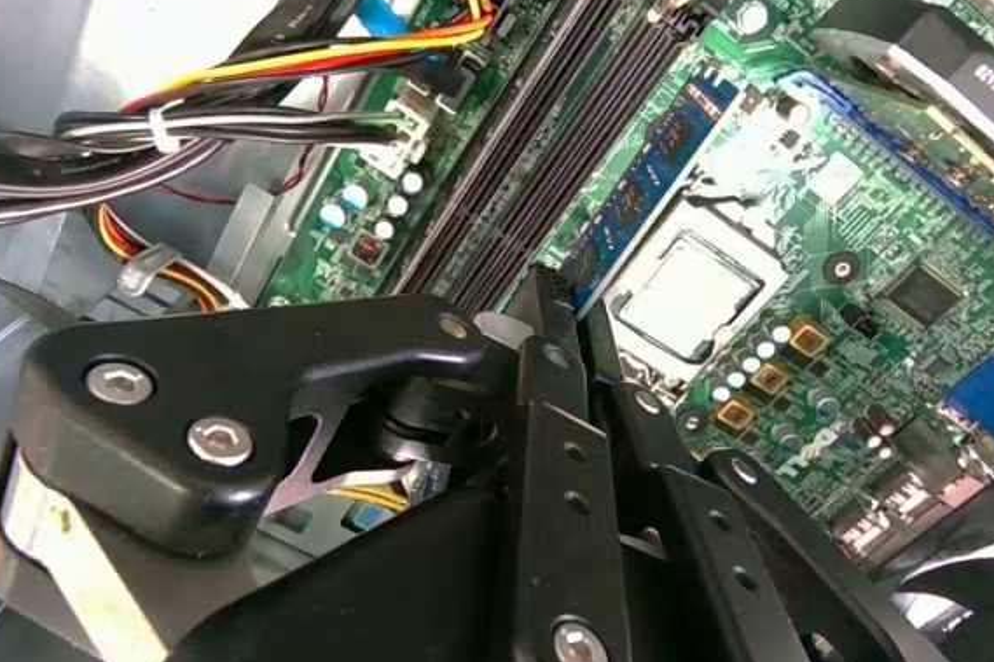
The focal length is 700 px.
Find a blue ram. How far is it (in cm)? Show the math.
Pixel: (652, 166)
Endpoints: (573, 295), (720, 74)
Apparent size = √((720 - 573)² + (295 - 74)²) = 265 px
True size ≈ 5.6 cm
Depth = focal length × true size / apparent size = 700 × 5.6 / 265 = 14.8 cm
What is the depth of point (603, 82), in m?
0.196
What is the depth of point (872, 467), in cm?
26.7
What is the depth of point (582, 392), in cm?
12.0
